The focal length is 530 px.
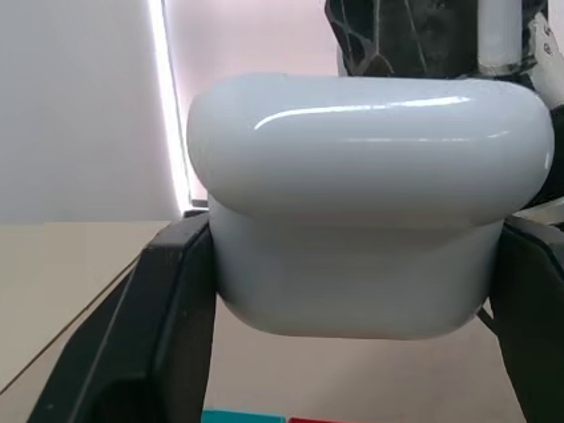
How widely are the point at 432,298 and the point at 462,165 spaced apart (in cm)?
2.8

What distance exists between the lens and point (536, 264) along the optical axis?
0.08 m

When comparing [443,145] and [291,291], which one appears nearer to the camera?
[443,145]

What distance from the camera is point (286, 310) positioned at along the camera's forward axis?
0.302ft

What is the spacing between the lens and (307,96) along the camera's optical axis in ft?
0.23

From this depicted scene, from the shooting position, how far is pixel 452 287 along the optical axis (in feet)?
0.28

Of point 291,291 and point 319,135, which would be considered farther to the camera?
point 291,291

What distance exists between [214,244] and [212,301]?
0.43 inches

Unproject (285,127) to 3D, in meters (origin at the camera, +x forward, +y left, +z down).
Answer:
(0.068, 0.000, -0.011)

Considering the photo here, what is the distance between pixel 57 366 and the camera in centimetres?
6.4

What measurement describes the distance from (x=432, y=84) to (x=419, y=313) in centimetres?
3.9

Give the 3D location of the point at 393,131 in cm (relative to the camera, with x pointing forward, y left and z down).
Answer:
(6.8, -1.5, -1.1)

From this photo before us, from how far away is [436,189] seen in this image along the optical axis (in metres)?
0.07

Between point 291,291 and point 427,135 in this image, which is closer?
point 427,135

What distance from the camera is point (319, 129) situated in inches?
2.70

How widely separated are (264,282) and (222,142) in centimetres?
2.9

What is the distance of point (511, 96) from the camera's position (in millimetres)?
70

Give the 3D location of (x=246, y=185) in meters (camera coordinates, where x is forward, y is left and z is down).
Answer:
(0.071, 0.005, -0.004)

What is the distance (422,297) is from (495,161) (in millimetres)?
29

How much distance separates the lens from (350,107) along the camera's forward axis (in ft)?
0.23

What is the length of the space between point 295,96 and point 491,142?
1.04 inches
